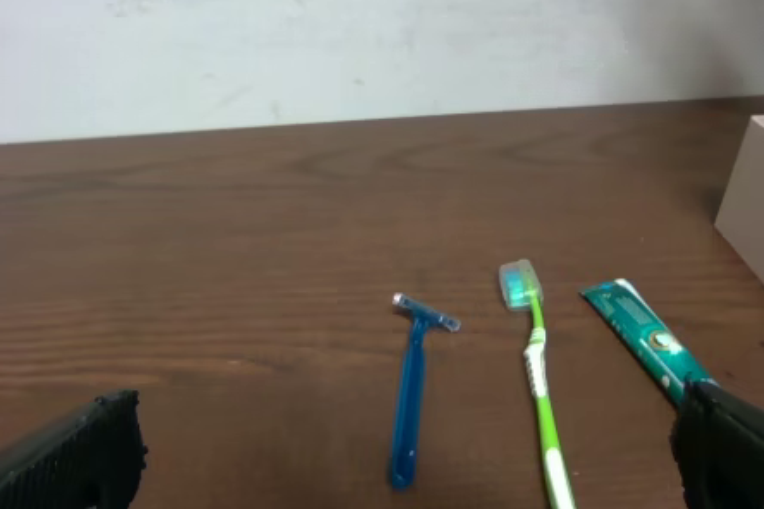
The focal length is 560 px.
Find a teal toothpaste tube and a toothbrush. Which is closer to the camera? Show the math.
Teal toothpaste tube: at (673, 368), depth: about 29.4 cm
Toothbrush: at (520, 286), depth: about 35.8 cm
Compare the depths: 29.4 < 35.8
Answer: teal toothpaste tube
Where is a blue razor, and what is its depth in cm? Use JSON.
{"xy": [429, 318], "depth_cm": 34.9}
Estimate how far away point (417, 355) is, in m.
0.324
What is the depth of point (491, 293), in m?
0.374
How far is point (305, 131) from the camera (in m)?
0.596
